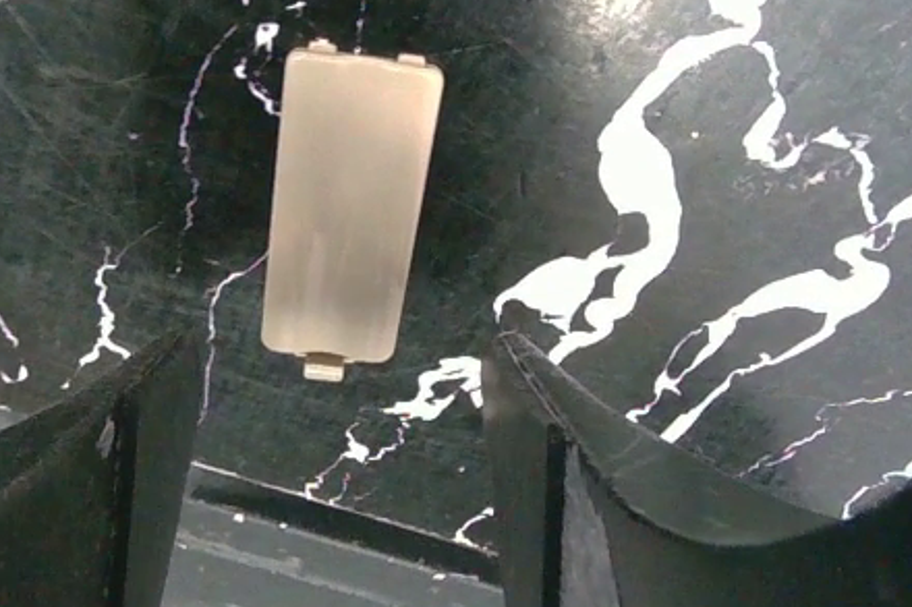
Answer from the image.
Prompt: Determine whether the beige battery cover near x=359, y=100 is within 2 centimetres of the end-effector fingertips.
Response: no

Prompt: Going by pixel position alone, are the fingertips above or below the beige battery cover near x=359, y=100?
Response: below

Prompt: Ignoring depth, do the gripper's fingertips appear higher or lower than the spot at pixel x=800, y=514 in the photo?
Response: higher

